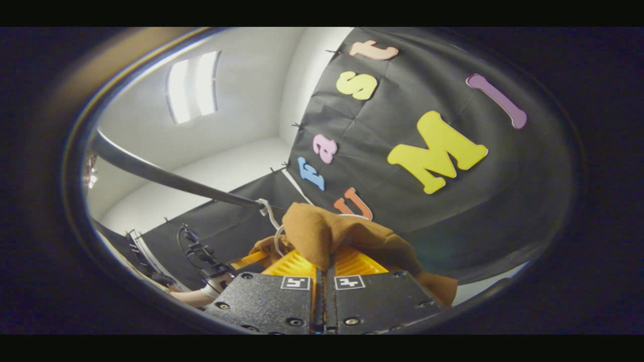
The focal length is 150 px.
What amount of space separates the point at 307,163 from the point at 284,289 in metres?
1.07

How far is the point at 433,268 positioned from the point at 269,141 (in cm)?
239.0

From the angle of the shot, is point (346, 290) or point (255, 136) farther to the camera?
point (255, 136)

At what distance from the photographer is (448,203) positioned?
1.547ft

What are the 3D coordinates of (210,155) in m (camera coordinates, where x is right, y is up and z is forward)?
(-1.634, 0.621, 1.674)

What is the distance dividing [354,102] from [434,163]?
453mm

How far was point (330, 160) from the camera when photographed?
35.69 inches

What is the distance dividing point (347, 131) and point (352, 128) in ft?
0.14

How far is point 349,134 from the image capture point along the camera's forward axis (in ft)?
2.30

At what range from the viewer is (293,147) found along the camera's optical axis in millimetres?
1143

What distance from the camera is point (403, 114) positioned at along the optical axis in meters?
0.43

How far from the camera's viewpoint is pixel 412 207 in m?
0.66

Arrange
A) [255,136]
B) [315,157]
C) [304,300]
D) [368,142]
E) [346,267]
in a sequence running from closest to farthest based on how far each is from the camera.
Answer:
1. [304,300]
2. [346,267]
3. [368,142]
4. [315,157]
5. [255,136]

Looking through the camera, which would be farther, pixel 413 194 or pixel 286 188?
pixel 286 188

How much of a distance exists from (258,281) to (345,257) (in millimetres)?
68

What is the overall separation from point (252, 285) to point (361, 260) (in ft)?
0.26

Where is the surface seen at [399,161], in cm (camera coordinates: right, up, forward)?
(32.5, 15.0, 56.9)

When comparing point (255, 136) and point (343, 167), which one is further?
point (255, 136)

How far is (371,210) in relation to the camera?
2.877 ft

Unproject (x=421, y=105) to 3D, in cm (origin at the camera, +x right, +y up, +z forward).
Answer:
(34.5, 34.4, 33.8)

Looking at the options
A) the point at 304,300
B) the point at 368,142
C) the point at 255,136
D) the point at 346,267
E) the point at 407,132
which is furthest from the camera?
the point at 255,136

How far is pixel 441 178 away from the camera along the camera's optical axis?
449 mm

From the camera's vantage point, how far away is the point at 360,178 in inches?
32.24
